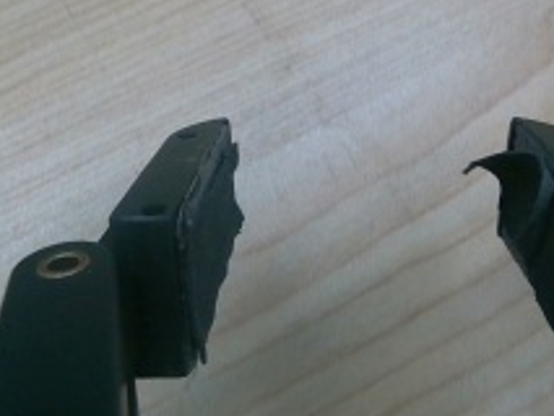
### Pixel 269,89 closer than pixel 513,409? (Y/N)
N

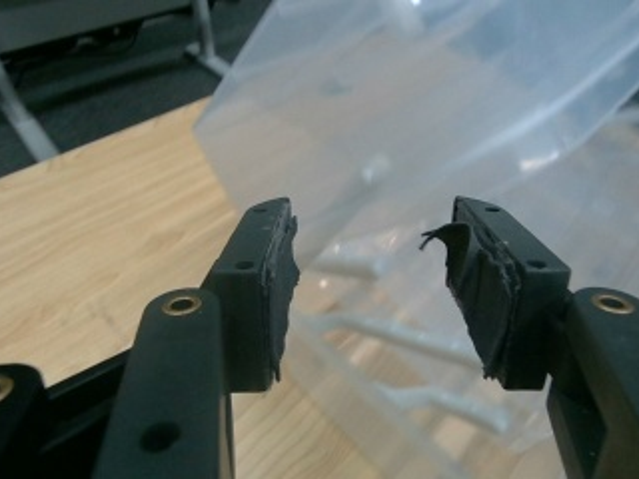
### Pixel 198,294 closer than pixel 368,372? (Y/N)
Y

